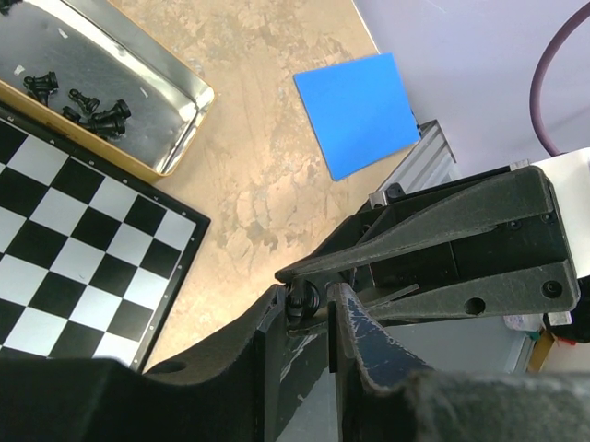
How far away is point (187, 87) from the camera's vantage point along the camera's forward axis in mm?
437

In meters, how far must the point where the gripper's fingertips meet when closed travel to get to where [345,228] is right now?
0.072

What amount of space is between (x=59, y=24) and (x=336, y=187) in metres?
0.364

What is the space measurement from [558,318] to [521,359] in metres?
0.812

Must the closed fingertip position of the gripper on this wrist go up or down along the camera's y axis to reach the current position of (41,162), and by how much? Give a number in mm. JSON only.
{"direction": "up", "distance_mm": 76}

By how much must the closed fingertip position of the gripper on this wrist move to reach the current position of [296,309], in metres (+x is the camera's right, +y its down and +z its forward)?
(-0.006, 0.009, 0.011)

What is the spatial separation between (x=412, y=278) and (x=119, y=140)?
1.094ft

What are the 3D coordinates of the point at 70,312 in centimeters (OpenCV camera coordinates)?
(-18.9, 7.8, 35.2)

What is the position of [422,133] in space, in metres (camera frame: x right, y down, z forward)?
(0.249, -0.170, 0.749)

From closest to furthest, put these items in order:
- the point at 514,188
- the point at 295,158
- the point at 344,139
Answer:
the point at 514,188
the point at 295,158
the point at 344,139

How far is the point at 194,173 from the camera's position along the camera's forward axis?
1.490 feet

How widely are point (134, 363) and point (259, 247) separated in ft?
0.605

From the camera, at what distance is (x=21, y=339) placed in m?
0.331

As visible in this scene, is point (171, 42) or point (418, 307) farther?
point (171, 42)

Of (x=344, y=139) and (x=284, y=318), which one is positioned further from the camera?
(x=344, y=139)

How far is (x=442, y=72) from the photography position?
2.255 ft

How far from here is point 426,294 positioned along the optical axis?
0.167m

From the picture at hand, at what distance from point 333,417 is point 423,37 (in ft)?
2.057

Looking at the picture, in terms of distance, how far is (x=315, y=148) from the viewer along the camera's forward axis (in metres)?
0.567

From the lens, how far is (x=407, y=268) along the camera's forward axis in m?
0.191

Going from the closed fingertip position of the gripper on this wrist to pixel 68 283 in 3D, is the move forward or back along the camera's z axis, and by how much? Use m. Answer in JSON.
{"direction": "forward", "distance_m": 0.207}

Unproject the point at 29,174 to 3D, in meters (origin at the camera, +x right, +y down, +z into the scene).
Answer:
(-0.218, -0.038, 0.348)

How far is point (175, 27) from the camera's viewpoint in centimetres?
46.1

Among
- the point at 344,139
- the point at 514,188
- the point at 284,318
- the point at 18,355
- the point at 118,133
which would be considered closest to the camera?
the point at 284,318

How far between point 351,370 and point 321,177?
1.652 ft

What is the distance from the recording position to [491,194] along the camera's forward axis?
0.166 meters

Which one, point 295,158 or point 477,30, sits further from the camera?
point 477,30
